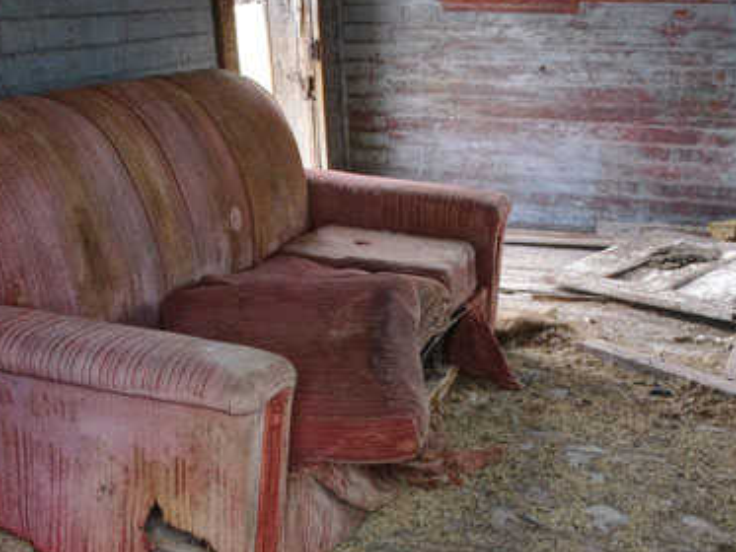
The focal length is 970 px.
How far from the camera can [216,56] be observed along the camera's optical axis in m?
4.01

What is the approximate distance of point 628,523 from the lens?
2.41m

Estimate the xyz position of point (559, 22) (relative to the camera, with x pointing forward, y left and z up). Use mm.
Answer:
(5158, -955, 1268)

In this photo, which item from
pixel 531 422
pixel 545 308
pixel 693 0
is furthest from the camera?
pixel 693 0

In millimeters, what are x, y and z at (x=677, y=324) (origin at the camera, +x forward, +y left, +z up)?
(3842, -1186, -197)

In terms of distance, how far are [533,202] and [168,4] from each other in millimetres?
2494

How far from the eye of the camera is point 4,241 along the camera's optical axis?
208cm

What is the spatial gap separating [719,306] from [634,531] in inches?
65.1

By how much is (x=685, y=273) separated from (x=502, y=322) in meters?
0.93

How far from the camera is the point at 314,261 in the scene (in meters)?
3.01

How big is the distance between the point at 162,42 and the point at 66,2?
0.59 m

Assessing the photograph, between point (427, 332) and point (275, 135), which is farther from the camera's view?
point (275, 135)

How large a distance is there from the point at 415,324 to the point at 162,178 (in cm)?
82

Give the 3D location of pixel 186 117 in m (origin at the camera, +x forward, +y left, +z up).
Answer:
(2.90, 0.54, 0.47)

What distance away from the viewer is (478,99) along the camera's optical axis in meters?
5.41

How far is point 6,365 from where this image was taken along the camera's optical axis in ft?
5.94

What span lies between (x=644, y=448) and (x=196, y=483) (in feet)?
5.04

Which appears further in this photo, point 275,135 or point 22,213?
point 275,135

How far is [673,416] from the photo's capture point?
3028 mm

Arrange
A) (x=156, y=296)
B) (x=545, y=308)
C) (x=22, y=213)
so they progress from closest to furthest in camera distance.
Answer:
(x=22, y=213)
(x=156, y=296)
(x=545, y=308)

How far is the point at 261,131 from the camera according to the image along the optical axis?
126 inches

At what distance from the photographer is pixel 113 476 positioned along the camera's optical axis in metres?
1.83
